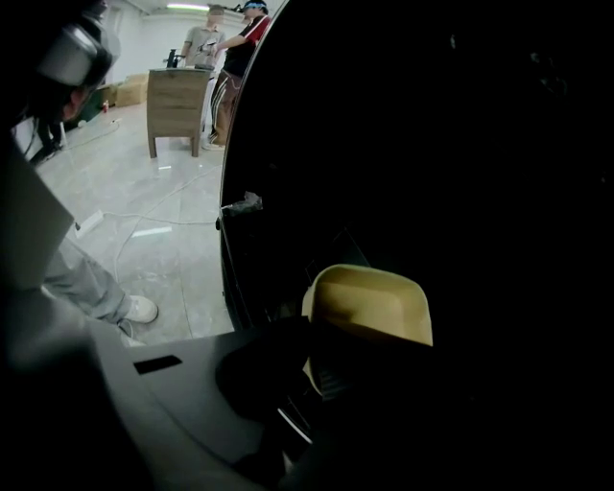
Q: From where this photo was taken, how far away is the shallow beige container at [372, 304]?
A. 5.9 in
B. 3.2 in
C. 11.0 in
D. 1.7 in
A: A
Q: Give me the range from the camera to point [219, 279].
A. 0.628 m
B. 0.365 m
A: A
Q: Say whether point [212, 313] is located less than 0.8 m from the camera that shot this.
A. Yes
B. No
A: A
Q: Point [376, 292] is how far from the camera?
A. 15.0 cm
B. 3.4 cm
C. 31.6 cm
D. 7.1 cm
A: A
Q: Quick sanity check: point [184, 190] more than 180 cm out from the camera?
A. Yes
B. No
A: B
